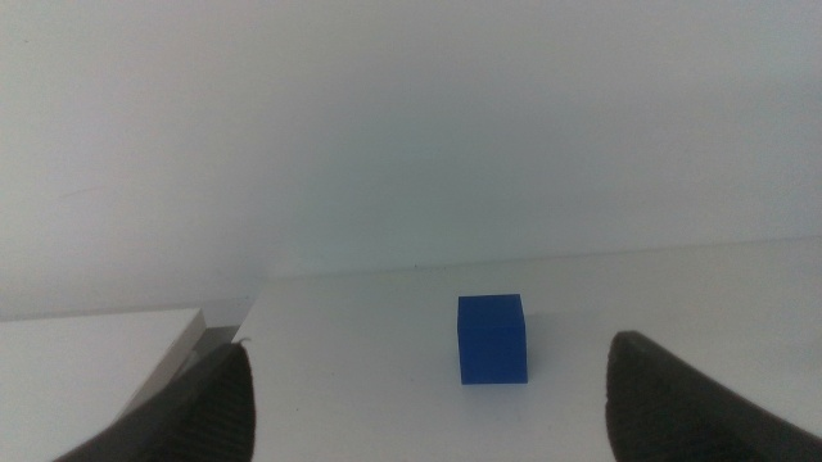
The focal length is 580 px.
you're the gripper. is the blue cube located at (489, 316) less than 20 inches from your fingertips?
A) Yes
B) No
A

